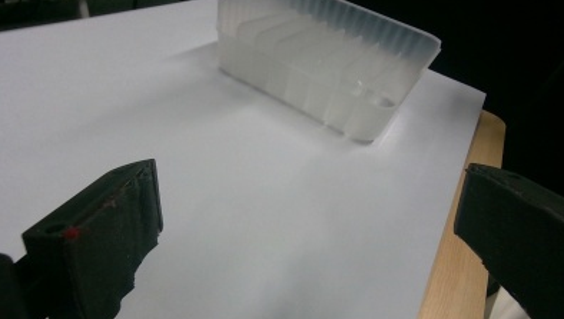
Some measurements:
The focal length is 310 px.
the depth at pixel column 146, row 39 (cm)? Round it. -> 41 centimetres from the camera.
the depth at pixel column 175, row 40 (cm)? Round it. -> 42 centimetres from the camera.
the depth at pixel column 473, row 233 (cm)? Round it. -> 8 centimetres from the camera.
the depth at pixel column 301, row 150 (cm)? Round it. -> 30 centimetres from the camera.
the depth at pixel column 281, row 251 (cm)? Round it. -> 22 centimetres from the camera.
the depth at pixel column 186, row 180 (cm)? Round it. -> 25 centimetres from the camera.
